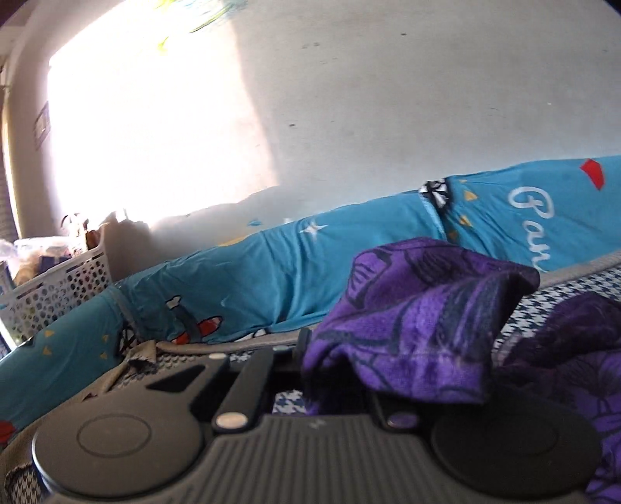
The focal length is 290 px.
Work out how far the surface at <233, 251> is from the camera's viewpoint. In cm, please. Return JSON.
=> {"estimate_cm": 51.7}
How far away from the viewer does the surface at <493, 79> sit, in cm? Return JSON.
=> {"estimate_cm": 37.5}
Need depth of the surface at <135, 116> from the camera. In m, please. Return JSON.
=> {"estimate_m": 0.548}
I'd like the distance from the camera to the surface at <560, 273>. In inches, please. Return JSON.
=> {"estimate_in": 12.9}
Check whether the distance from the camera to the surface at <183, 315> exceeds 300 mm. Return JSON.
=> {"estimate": true}
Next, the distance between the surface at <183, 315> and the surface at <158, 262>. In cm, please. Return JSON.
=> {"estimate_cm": 20.1}
